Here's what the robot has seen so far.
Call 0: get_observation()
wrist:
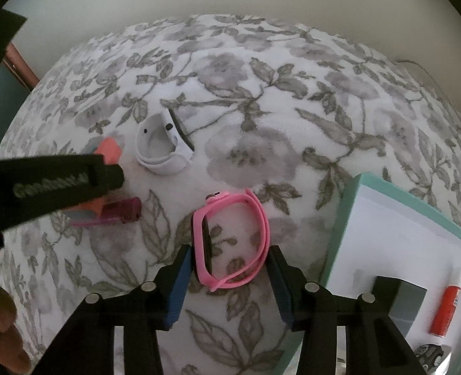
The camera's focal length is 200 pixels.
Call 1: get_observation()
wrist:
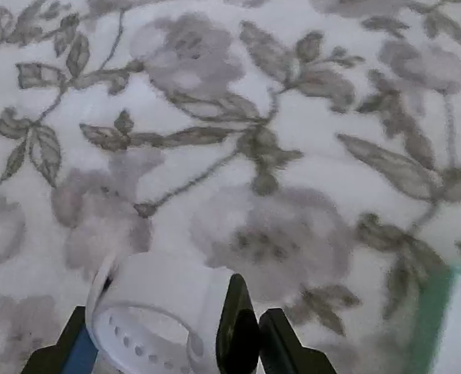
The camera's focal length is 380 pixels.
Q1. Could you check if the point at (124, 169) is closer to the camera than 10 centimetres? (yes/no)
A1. no

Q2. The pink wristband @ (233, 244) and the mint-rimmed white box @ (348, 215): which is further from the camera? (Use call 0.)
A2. The pink wristband sits farther back.

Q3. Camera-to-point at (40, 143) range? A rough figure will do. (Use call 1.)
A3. 19 centimetres, roughly.

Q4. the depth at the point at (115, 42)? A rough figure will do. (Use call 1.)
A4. Estimated at 22 centimetres.

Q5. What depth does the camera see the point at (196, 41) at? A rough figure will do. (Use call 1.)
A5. Maybe 22 centimetres.

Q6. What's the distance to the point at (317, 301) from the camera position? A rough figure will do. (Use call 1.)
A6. Estimated at 16 centimetres.

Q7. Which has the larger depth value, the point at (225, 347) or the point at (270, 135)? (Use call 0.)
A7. I think the point at (270, 135).

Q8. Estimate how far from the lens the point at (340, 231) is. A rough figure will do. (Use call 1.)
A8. Approximately 17 centimetres.

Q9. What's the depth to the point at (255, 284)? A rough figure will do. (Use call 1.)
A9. Roughly 16 centimetres.

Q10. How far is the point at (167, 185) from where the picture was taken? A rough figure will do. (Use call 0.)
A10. About 15 centimetres.

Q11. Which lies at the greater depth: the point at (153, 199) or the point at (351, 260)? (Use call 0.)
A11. The point at (153, 199), by depth.

